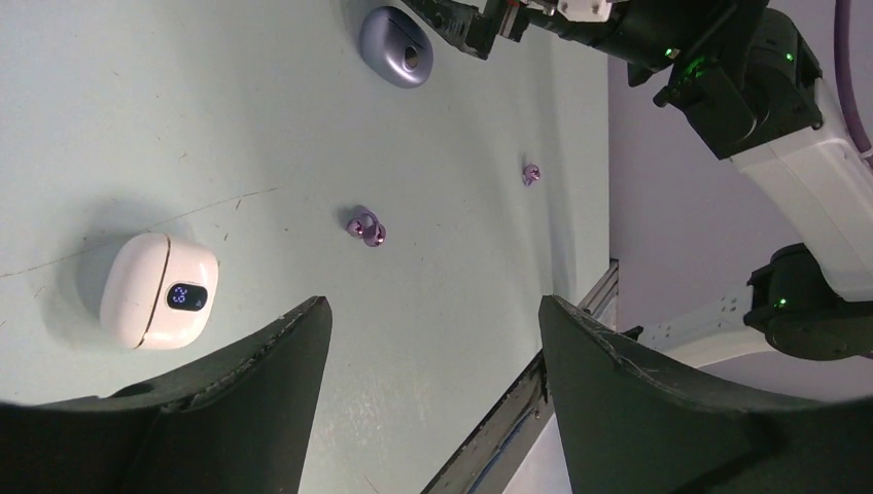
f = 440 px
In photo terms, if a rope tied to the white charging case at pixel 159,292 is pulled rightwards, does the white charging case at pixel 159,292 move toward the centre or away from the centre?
toward the centre
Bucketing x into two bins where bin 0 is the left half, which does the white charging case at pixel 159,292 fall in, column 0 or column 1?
column 0
